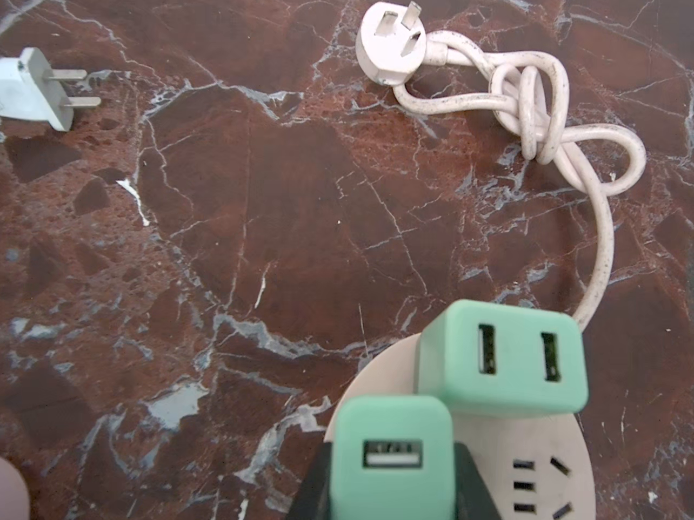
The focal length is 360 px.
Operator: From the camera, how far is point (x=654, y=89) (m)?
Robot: roughly 0.22 m
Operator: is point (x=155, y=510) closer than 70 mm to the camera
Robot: no
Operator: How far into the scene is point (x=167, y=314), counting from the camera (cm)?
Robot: roughly 17 cm
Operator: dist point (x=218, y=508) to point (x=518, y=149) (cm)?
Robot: roughly 22 cm
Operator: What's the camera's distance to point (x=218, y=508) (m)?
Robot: roughly 0.15 m
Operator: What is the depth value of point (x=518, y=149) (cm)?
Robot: roughly 20 cm
